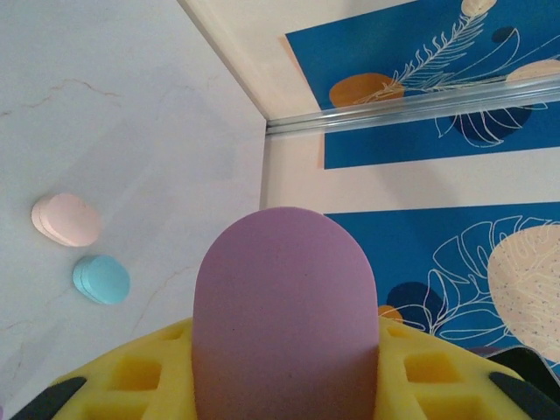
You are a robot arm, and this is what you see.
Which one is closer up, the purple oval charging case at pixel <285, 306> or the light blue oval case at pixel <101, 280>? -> the purple oval charging case
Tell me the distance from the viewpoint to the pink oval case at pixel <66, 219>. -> 0.310 metres
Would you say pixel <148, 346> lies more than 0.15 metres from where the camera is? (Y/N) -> N
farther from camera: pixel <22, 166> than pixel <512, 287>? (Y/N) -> N
